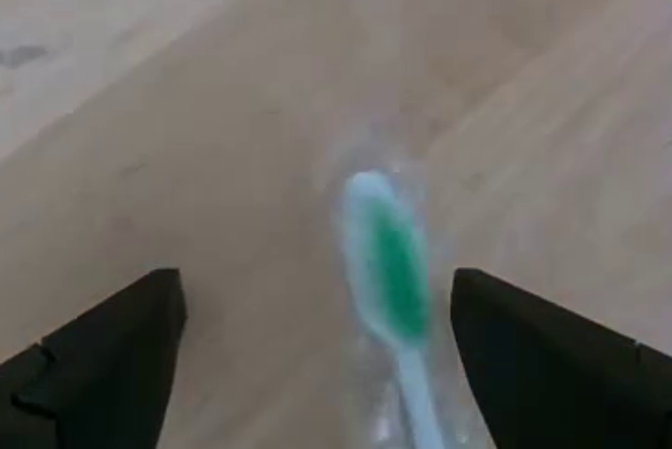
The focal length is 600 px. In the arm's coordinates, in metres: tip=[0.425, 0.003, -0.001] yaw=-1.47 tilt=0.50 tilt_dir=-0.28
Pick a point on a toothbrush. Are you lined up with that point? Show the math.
Toothbrush: pixel (385, 255)
Where the gripper would land: (303, 287)
Gap right in the picture ≈ 0.017 m
Gap up in the picture ≈ 0.006 m
Picture right, in the arm's axes = (cos(yaw), sin(yaw)) = (cos(-1.47), sin(-1.47)) = (0.101, -0.995)
Picture up, in the arm's axes = (-sin(yaw), cos(yaw)) = (0.995, 0.101)
Move = gap right × picture right + gap up × picture up = 0.017 × (0.101, -0.995) + 0.006 × (0.995, 0.101) = (0.008, -0.016) m
Target = tip + move = (0.425, 0.003) + (0.008, -0.016) = (0.433, -0.013) m
Length of the move = √(0.008² + (-0.016)²) = 0.018 m
Lined up (within 0.02 m)? 0.018 < 0.02, so yes
